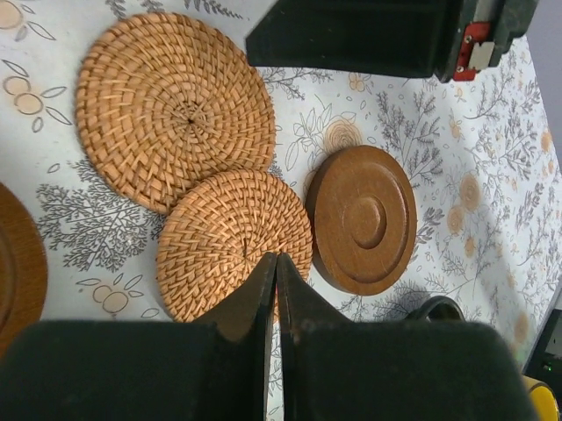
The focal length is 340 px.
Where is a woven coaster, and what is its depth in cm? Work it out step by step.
Pixel: (174, 110)
Edges: (131, 17), (202, 179)
Apparent size = sqrt((202 - 131)^2 + (179 - 17)^2) = 177 px
Real size ≈ 8.5 cm
Distance from the camera = focal length * real size / apparent size = 340 * 8.5 / 177 = 16.3 cm
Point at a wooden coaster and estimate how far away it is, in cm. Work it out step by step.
Pixel: (360, 199)
Edges: (351, 148), (374, 293)
Apparent size = sqrt((374 - 351)^2 + (293 - 148)^2) = 147 px
Real size ≈ 10.6 cm
Distance from the camera = focal length * real size / apparent size = 340 * 10.6 / 147 = 24.5 cm
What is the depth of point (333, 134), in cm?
24.5
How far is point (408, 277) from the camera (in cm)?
29.2
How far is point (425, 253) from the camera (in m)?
0.31
